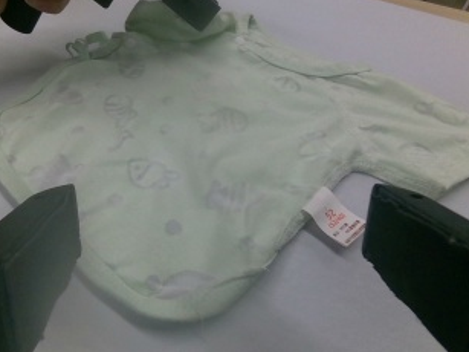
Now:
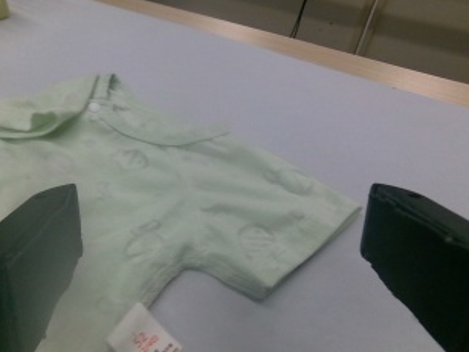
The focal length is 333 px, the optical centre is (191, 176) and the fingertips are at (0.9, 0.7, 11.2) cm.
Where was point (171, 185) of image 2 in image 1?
[326, 107]
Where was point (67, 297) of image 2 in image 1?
[257, 178]
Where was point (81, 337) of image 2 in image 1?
[278, 206]
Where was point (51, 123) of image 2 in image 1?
[201, 50]
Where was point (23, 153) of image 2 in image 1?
[184, 72]
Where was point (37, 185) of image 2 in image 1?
[204, 97]
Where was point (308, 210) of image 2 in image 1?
[468, 136]
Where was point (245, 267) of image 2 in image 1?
[416, 172]
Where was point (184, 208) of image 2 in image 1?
[343, 125]
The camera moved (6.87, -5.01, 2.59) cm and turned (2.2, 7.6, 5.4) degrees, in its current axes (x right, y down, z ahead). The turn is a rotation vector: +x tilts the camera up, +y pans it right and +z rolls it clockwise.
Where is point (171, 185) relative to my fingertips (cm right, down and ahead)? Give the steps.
Same point in image 1: (326, 107)
Lens distortion: small
With the camera's turn undone = (326, 107) rotated by (-2.2, -7.6, -5.4) degrees = (270, 113)
Shift in x = 270 - 171 = 99 px
Pixels from centre = 270 - 191 = 79 px
Depth = (focal length · move right - pixels from centre · move ahead) / shift = (333 · 6.87 - 79 · 2.59) / 99 = (2287.71 - 204.61) / 99 = 2083.1 / 99 = 21.0 cm
Right of the camera = (x - centre x) · depth / focal length = (171 - 191) · 21.0 / 333 = -1.3 cm
Down from the camera = (y - centre y) · depth / focal length = (185 - 176) · 21.0 / 333 = 0.6 cm
Offset = (right, down, depth) - fingertips = (-1.3, 0.6, 21.0) - (0.9, 0.7, 11.2) = (-2.2, -0.1, 9.8) cm
Between the fingers? no
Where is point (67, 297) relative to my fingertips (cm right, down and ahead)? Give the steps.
Same point in image 1: (257, 178)
Lens distortion: small
With the camera's turn undone = (257, 178) rotated by (-2.2, -7.6, -5.4) degrees = (213, 187)
Shift in x = 213 - 67 = 146 px
Pixels from centre = 213 - 191 = 22 px
Depth = (focal length · move right - pixels from centre · move ahead) / shift = (333 · 6.87 - 22 · 2.59) / 146 = (2287.71 - 56.98) / 146 = 2230.73 / 146 = 15.3 cm
Right of the camera = (x - centre x) · depth / focal length = (67 - 191) · 15.3 / 333 = -5.7 cm
Down from the camera = (y - centre y) · depth / focal length = (297 - 176) · 15.3 / 333 = 5.6 cm
Offset = (right, down, depth) - fingertips = (-5.7, 5.6, 15.3) - (0.9, 0.7, 11.2) = (-6.6, 4.9, 4.1) cm
Between the fingers? no
